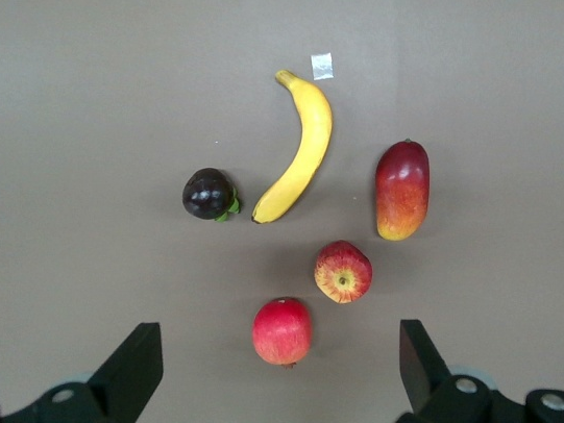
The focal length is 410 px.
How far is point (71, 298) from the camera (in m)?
0.56
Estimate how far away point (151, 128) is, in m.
0.51
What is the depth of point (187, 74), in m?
0.50
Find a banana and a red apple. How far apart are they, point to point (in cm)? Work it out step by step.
Banana: at (313, 107), depth ≈ 46.9 cm
Red apple: at (343, 271), depth ≈ 47.3 cm
Difference in the image plane ≈ 19.4 cm
Depth difference = 47.3 - 46.9 = 0.4 cm
Distance = sqrt(difference in the image plane^2 + depth difference^2) = sqrt(19.4^2 + 0.4^2) = 19.4 cm
